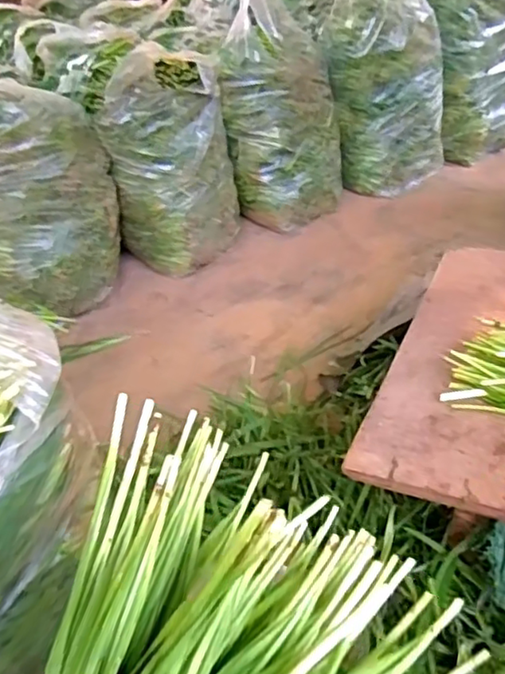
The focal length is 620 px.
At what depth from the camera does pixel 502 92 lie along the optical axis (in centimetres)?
173.7

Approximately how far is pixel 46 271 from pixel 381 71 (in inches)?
38.16

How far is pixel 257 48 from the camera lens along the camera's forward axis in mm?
1409

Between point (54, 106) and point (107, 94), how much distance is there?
4.33 inches

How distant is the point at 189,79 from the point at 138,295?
1.676 ft

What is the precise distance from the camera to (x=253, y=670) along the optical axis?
1.069 ft

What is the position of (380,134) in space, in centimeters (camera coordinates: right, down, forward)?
(34.6, -54.9, 164.8)

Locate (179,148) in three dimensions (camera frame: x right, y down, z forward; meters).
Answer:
(-0.163, -0.422, 1.391)

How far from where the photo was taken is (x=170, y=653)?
31.3 cm

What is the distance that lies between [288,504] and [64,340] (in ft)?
2.393

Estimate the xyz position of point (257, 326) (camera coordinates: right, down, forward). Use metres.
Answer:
(0.012, -0.024, 1.364)

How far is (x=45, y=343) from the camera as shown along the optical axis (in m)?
0.618

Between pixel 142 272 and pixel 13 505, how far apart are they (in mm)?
1064

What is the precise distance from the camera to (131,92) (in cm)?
129.3

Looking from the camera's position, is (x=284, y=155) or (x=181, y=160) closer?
(x=181, y=160)

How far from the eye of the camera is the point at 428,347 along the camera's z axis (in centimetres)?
66.2

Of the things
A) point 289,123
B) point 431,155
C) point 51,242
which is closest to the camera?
point 51,242

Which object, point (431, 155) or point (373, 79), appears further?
point (431, 155)

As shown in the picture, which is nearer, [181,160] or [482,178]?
[181,160]

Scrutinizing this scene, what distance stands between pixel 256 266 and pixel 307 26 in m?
0.643

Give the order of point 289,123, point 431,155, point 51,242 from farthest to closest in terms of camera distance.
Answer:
point 431,155, point 289,123, point 51,242

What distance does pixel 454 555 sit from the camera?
671mm

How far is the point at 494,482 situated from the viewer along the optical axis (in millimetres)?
519
